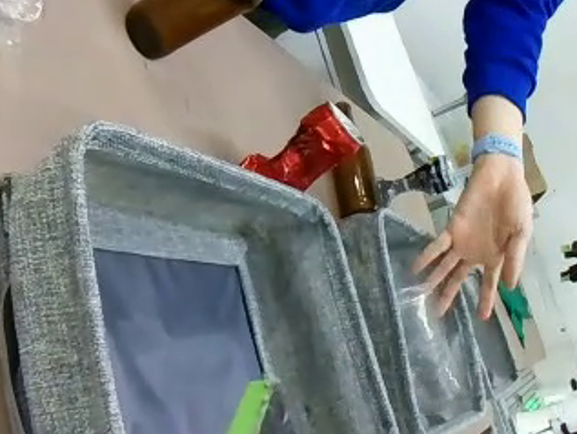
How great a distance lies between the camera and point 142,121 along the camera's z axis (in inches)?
20.17

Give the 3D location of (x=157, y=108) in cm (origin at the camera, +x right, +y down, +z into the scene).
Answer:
(-11.1, -9.0, 54.1)

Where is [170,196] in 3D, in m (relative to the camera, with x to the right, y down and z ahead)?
(-0.078, -0.014, 0.432)

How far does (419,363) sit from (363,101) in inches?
32.02

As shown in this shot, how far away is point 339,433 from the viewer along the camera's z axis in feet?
1.632

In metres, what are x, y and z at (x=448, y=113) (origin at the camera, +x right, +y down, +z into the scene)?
(0.629, -0.407, 2.529)

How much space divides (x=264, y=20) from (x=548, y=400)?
6.724ft

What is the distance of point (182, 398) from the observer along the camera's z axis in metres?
0.418

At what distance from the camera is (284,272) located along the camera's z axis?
1.778ft

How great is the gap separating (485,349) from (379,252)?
617 millimetres

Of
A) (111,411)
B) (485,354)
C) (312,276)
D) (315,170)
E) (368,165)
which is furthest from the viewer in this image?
(485,354)

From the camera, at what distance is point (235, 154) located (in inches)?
24.99

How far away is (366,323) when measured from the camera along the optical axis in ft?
1.871

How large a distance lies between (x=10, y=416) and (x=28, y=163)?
15.6 cm

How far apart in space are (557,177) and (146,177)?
3.512m

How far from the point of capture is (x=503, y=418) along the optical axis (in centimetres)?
198.3

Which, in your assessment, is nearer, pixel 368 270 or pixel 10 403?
pixel 10 403

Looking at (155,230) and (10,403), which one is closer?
(10,403)

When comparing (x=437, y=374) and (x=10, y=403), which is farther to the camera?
(x=437, y=374)

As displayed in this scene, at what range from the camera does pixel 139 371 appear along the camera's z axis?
391mm

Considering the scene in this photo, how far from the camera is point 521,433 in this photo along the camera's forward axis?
201.5cm

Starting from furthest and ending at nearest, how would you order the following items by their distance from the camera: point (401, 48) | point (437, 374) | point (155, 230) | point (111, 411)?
point (401, 48), point (437, 374), point (155, 230), point (111, 411)

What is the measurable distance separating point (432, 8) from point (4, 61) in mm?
2514
